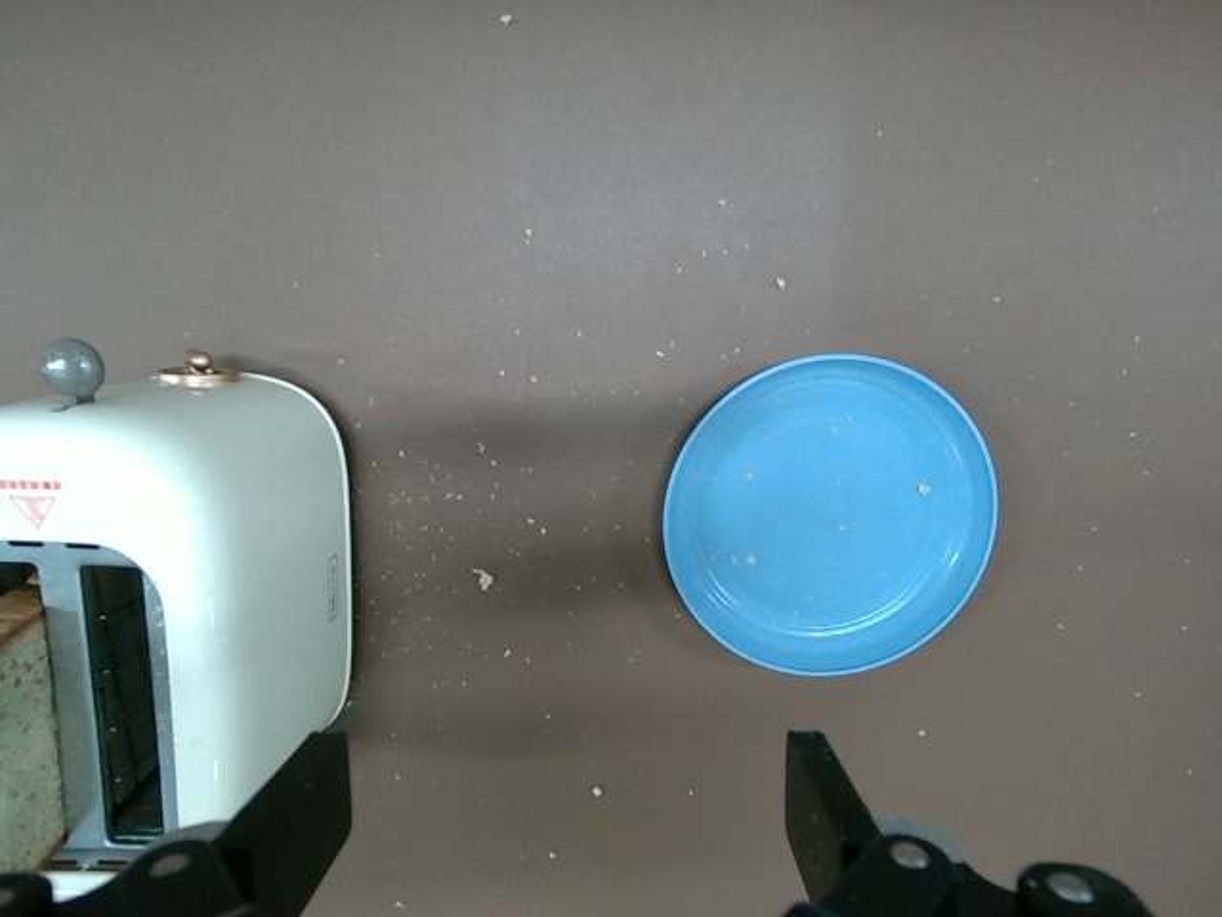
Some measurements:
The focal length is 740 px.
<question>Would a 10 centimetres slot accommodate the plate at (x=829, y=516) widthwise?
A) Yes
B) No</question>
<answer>B)</answer>
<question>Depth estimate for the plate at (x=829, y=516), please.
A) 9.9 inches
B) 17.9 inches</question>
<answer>B)</answer>
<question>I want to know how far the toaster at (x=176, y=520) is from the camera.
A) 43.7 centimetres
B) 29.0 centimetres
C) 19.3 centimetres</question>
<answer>B)</answer>
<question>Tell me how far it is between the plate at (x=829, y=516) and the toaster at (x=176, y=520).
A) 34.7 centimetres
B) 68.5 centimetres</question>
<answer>A)</answer>
